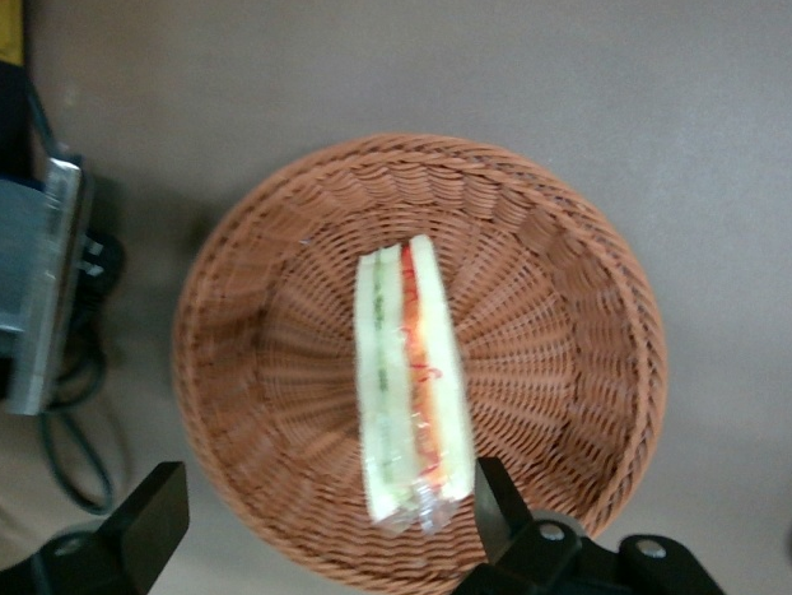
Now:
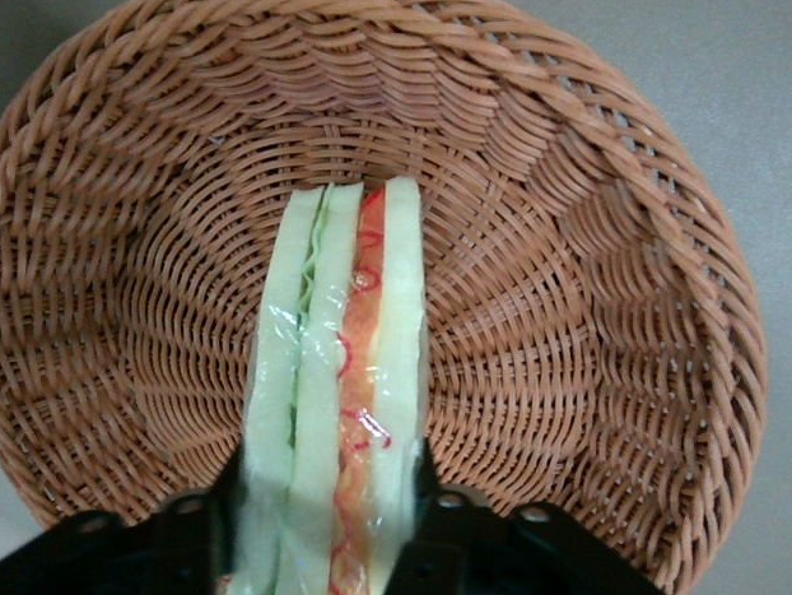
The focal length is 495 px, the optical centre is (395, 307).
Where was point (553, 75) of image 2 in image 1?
[488, 164]
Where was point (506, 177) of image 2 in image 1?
[480, 219]
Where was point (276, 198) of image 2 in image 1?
[349, 265]
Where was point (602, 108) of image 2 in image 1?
[517, 173]
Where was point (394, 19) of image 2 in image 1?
[402, 158]
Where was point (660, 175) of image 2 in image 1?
[557, 197]
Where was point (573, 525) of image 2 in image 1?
on the gripper
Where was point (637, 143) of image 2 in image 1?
[540, 185]
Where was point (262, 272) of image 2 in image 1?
[348, 313]
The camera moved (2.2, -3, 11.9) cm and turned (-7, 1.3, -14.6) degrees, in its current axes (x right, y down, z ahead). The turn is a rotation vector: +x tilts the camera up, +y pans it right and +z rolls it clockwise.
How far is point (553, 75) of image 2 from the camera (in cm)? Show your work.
Same point in image 1: (488, 164)
Lens distortion: small
Without the rotation = (488, 164) rotated by (7, -1.3, 14.6) degrees = (522, 126)
Shift in y = 126 − 75 = 51 px
Pixels from centre = 126 − 307 = -181 px
Depth = (focal length × move down − pixels from centre × move ahead) / shift = (495 × (-3) − (-181) × 11.9) / 51 = (-1485 − (-2153.9)) / 51 = 668.9 / 51 = 13.1 cm
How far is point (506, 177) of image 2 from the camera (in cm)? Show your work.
Same point in image 1: (480, 219)
Lens distortion: small
Without the rotation = (480, 219) rotated by (7, -1.3, 14.6) degrees = (498, 180)
Shift in x = 498 − 506 = -8 px, too small to triangulate
Depth by eye ≈ 17.7 cm
